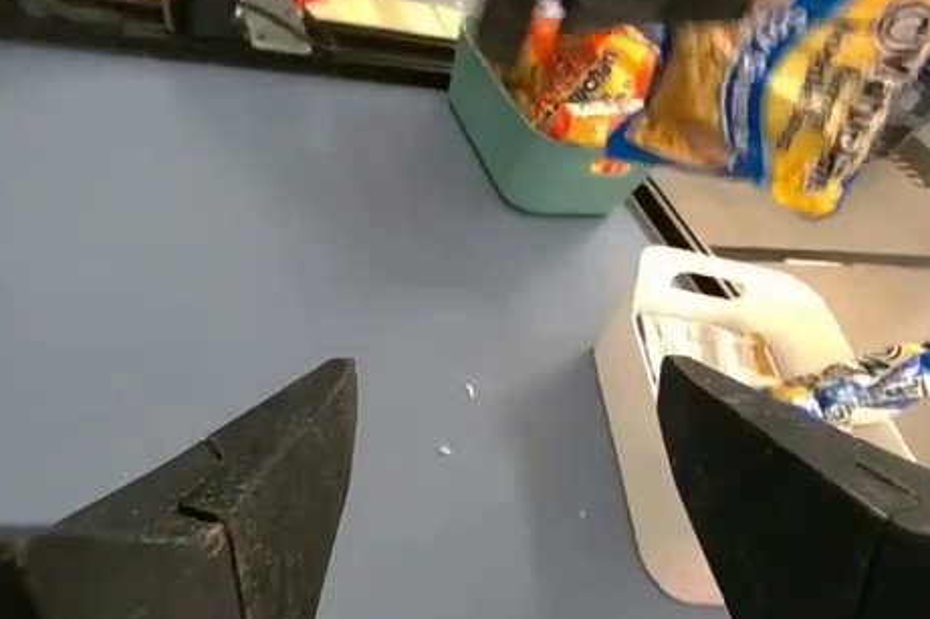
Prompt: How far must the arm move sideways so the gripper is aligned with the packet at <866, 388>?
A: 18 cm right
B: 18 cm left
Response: A

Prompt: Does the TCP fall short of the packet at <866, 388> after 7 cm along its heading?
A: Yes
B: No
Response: A

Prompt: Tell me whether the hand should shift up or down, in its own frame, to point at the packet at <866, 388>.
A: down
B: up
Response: A

